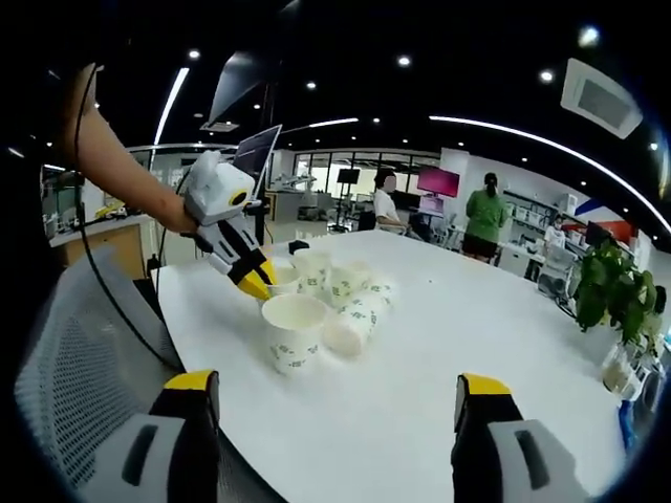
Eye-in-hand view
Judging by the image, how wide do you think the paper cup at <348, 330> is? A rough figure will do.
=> ~5 centimetres
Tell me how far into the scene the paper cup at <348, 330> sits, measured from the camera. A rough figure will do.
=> ~27 centimetres
